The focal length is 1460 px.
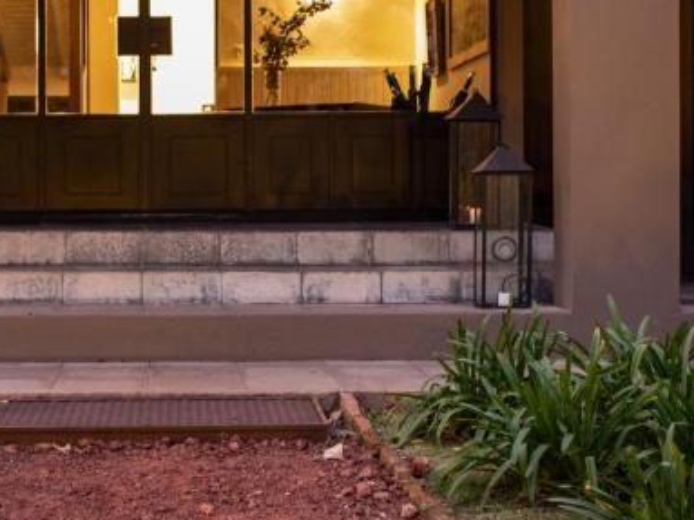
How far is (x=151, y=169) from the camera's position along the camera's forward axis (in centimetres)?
1043

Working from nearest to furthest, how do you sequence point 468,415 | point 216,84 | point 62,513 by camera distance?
point 62,513 < point 468,415 < point 216,84

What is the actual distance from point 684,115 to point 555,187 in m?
3.03

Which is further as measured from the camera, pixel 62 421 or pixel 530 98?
pixel 530 98

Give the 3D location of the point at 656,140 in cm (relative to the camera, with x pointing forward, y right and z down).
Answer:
(823, 166, -65)

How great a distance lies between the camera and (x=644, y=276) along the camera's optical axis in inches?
324

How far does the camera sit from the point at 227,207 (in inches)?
414

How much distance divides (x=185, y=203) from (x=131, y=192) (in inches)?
15.7

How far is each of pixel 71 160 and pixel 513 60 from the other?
10.5 ft

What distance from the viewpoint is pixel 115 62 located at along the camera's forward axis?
34.3ft

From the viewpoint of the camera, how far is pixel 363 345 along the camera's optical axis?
807 cm

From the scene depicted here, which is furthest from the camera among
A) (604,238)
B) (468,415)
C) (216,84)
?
(216,84)

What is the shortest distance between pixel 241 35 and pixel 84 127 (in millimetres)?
1332

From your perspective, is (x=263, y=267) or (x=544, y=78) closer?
(x=263, y=267)

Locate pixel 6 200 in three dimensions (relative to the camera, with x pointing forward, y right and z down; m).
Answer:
(10.27, -2.43, -0.43)

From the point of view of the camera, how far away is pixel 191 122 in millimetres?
10517

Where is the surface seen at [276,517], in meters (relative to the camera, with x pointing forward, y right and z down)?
(4.99, -0.24, 0.87)

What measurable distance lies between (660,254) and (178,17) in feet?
13.4

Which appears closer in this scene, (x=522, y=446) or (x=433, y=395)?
(x=522, y=446)

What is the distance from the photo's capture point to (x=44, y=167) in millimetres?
10306

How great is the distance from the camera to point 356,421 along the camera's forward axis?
617 centimetres

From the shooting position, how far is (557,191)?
27.6 feet

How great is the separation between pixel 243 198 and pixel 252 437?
465cm
